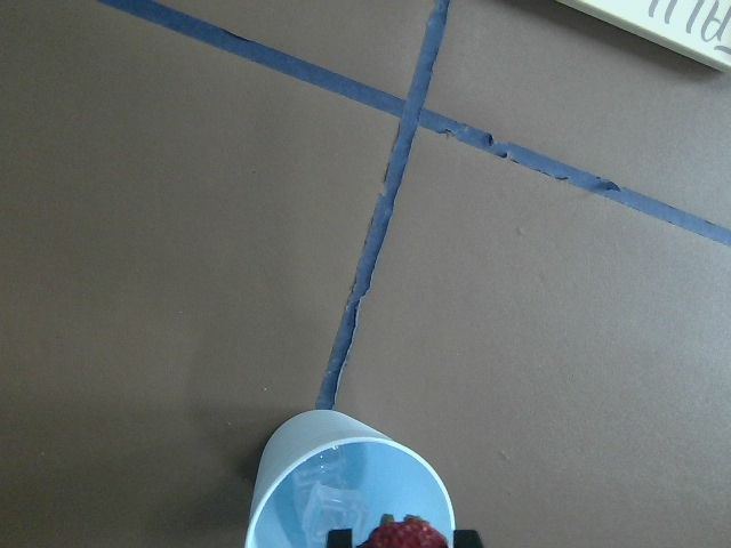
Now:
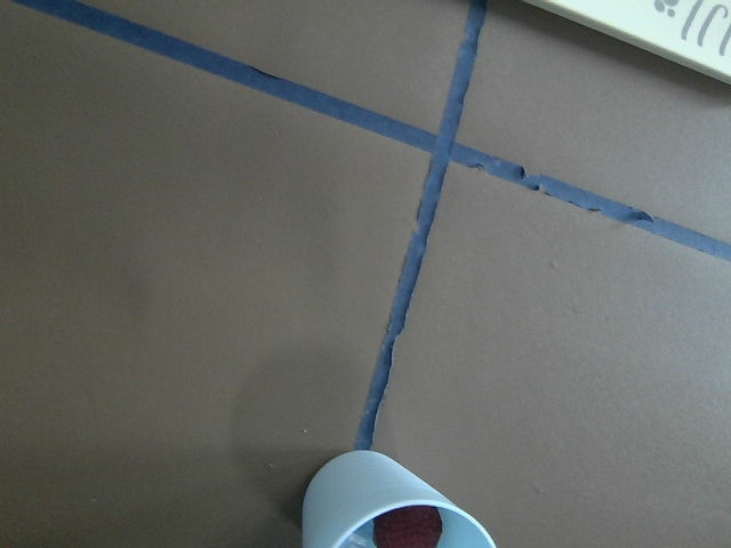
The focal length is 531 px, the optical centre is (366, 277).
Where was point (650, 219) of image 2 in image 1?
[618, 189]
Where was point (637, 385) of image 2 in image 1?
[606, 354]
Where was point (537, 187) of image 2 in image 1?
[505, 155]
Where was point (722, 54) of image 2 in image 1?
[689, 31]
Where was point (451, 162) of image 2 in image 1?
[419, 127]
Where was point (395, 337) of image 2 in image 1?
[360, 298]
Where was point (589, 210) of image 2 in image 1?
[557, 179]
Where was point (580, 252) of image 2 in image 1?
[548, 220]
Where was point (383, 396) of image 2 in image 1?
[348, 356]
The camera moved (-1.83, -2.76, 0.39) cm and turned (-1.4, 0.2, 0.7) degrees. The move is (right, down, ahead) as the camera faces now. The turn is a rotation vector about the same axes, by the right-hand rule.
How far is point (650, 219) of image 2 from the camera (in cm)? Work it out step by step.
Match in image 1: (618, 189)
Lens distortion: small
Without the rotation = (618, 189) rotated by (1.4, -0.2, -0.7) degrees = (616, 173)
Parallax in y = 173 - 219 = -46 px
Pixels from centre = 173 - 277 = -104 px
Depth = (focal length * move down - pixels from centre * move ahead) / parallax = (531 * (-2.76) - (-104) * 0.39) / (-46) = (-1465.56 - (-40.56)) / (-46) = -1425 / (-46) = 31.0 cm
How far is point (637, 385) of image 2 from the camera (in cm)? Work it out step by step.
Match in image 1: (606, 354)
Lens distortion: small
Without the rotation = (606, 354) rotated by (1.4, -0.2, -0.7) degrees = (604, 338)
Parallax in y = 338 - 385 = -47 px
Pixels from centre = 338 - 277 = 61 px
Depth = (focal length * move down - pixels from centre * move ahead) / parallax = (531 * (-2.76) - 61 * 0.39) / (-47) = (-1465.56 - 23.79) / (-47) = -1489.35 / (-47) = 31.7 cm
